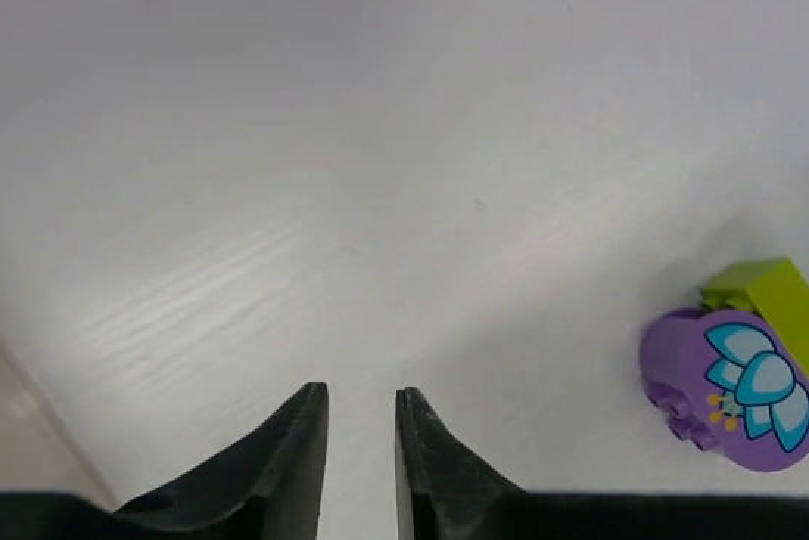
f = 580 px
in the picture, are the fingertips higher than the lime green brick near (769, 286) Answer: no
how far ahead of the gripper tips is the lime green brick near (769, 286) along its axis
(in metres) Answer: 0.06 metres
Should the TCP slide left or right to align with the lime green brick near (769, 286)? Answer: right
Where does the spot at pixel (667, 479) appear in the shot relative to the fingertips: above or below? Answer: below
